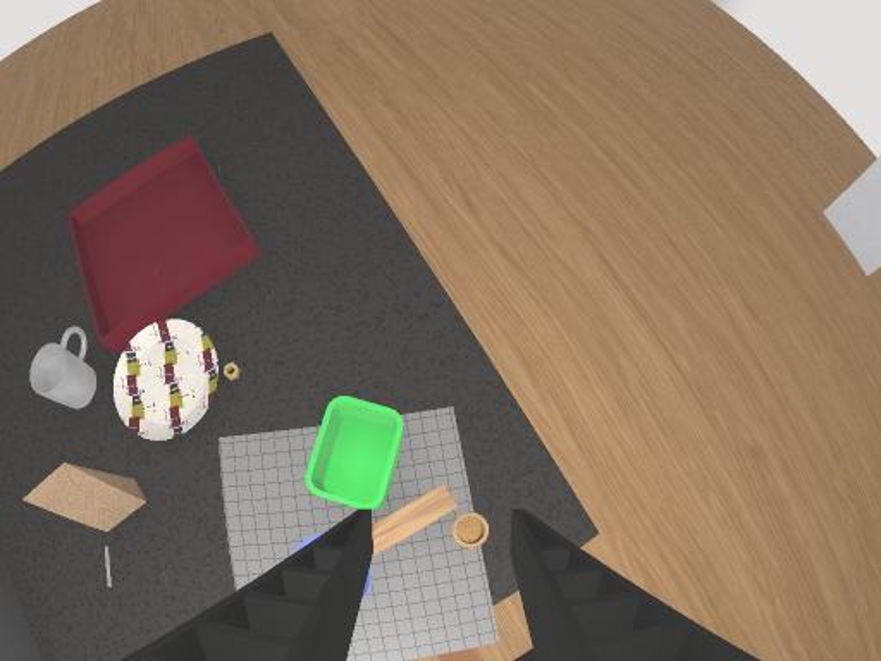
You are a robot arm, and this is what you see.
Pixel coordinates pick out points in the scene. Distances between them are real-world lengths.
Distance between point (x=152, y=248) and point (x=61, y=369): 246 mm
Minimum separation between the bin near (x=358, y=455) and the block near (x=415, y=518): 14 mm
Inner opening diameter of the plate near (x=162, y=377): 173 mm
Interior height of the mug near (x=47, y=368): 80 mm
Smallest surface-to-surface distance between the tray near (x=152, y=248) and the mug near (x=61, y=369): 26 mm
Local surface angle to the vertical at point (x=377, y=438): 90 degrees
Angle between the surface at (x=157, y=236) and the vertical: 90 degrees
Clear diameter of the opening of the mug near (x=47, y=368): 71 mm
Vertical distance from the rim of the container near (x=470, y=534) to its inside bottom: 13 mm
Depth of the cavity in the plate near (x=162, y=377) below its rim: 12 mm
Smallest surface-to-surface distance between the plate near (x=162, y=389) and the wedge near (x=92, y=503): 59 mm
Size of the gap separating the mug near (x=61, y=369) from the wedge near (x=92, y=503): 142 mm
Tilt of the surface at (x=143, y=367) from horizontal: 2 degrees
